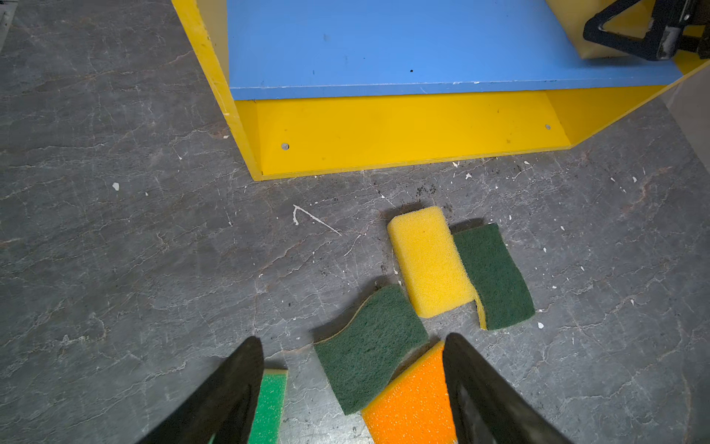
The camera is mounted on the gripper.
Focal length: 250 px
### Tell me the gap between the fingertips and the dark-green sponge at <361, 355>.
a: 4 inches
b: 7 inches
b

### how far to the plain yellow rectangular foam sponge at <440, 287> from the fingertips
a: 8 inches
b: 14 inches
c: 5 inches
a

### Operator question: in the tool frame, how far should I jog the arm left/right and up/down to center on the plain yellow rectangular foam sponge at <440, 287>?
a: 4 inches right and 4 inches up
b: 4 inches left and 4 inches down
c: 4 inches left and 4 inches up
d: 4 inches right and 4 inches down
d

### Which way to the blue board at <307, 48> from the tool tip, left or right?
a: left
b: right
a

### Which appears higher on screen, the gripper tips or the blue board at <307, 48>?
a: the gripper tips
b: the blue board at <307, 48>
b

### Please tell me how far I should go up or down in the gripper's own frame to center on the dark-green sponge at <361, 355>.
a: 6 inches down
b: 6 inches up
a

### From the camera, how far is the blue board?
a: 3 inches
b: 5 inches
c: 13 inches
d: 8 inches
d

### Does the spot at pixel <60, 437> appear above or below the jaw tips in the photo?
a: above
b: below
b

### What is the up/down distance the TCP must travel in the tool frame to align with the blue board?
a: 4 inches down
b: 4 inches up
b

